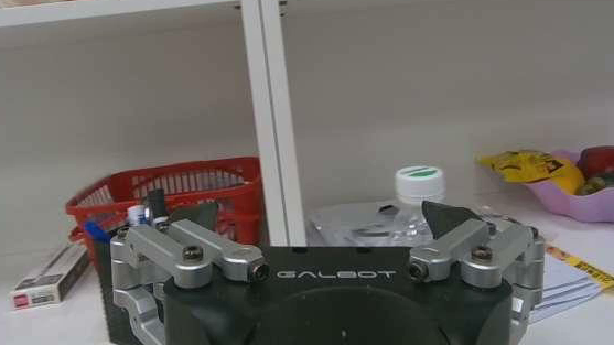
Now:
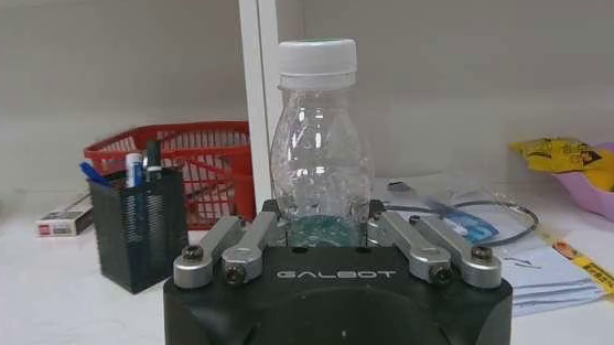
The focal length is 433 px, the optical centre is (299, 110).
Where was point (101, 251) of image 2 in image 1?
[109, 316]
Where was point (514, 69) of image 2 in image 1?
[476, 91]
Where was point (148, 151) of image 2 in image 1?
[150, 201]
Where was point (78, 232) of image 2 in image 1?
[62, 298]
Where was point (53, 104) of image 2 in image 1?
[8, 157]
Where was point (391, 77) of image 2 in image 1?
[368, 105]
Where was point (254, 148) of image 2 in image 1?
[266, 188]
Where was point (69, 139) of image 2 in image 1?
[29, 194]
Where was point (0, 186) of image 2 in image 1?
out of view
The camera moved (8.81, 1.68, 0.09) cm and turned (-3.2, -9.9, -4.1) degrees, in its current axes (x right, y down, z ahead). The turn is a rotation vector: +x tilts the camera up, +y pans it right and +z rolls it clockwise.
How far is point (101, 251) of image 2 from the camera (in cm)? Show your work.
In image 1: (109, 316)
Lens distortion: small
Corrected for the turn = (109, 316) rotated by (3.2, 9.9, 4.1) degrees = (184, 266)
Disparity in x = 184 - 101 = 83 px
Pixels from centre = 184 - 299 = -115 px
Depth = (focal length × move right - pixels from centre × move ahead) / disparity = (433 × 8.81 - (-115) × 0.09) / 83 = (3814.73 - (-10.35)) / 83 = 3825.08 / 83 = 46.1 cm
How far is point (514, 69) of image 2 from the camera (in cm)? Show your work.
In image 1: (476, 91)
Lens distortion: small
Corrected for the turn = (476, 91) rotated by (3.2, 9.9, 4.1) degrees = (574, 81)
Disparity in x = 574 - 514 = 60 px
Pixels from centre = 574 - 299 = 275 px
Depth = (focal length × move right - pixels from centre × move ahead) / disparity = (433 × 8.81 - 275 × 0.09) / 60 = (3814.73 - 24.75) / 60 = 3789.98 / 60 = 63.2 cm
